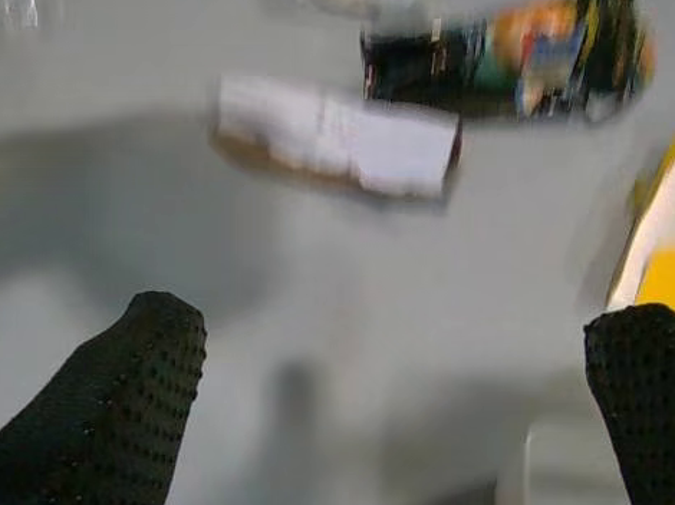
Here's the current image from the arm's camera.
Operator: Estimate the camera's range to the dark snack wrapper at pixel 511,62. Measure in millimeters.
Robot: I'd say 208 millimeters.
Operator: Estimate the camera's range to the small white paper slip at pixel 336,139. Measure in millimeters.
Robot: I'd say 198 millimeters.
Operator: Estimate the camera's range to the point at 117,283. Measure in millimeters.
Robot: I'd say 180 millimeters.
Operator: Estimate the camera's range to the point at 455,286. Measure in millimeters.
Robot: I'd say 184 millimeters.
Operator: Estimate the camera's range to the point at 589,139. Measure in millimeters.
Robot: I'd say 231 millimeters.
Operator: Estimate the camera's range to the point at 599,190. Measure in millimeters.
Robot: I'd say 214 millimeters.
